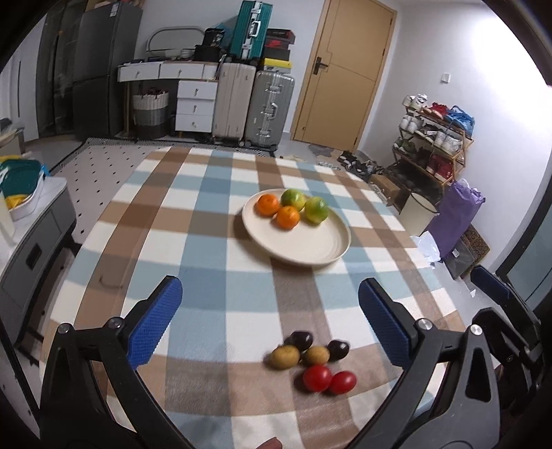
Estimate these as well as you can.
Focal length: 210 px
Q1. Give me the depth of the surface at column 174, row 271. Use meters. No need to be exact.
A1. About 0.27 m.

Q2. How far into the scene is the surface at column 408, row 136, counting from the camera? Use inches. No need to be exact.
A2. Depth: 63 in.

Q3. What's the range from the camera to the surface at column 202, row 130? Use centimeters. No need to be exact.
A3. Close to 180 cm.

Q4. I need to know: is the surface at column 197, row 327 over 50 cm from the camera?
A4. No.

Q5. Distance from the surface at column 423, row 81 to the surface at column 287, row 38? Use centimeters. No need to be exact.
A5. I get 147 cm.

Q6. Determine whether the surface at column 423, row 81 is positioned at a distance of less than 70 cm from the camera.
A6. No.

